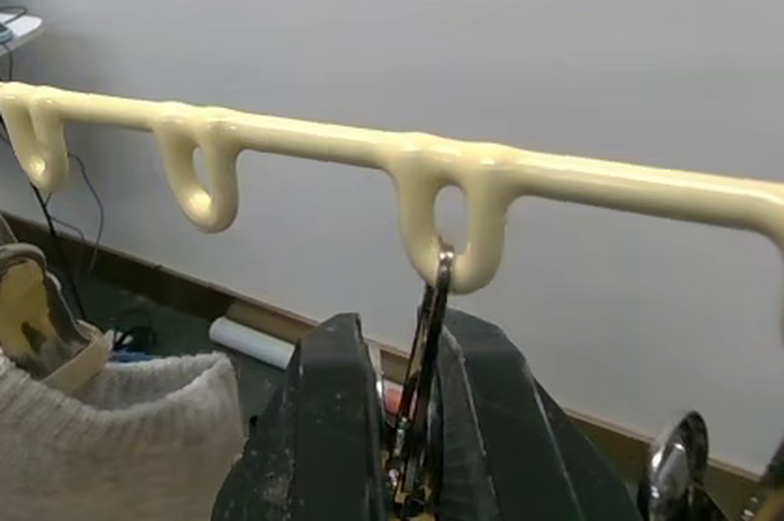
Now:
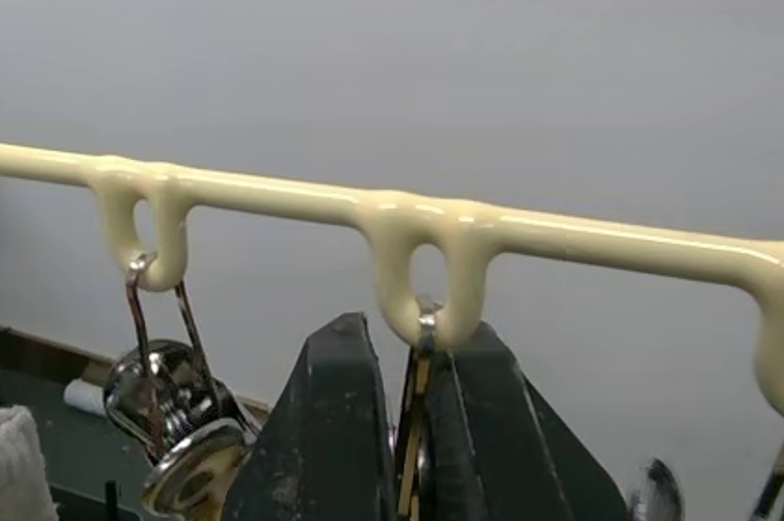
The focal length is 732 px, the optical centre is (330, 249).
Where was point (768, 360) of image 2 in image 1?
on the gripper
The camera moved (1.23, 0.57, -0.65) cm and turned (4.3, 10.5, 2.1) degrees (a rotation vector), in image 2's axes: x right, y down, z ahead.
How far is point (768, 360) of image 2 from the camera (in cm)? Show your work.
In image 1: it moves with the camera, so can't triangulate
Estimated depth ≈ 7.8 cm
